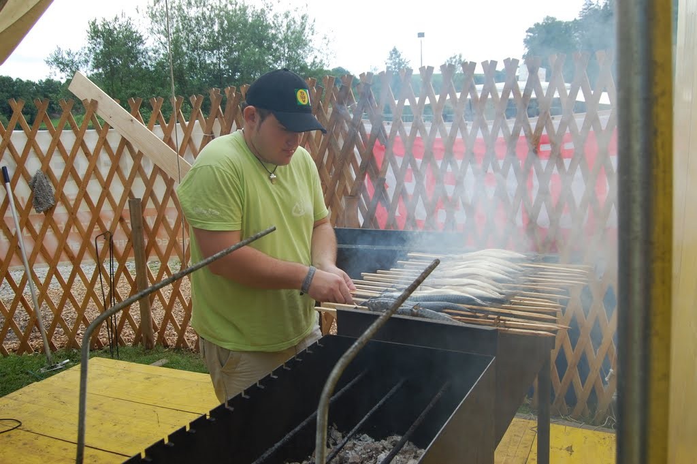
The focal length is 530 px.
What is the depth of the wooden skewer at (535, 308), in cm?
192.0
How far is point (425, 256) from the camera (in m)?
2.697
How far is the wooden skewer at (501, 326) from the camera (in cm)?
169.3
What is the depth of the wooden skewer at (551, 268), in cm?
245.7
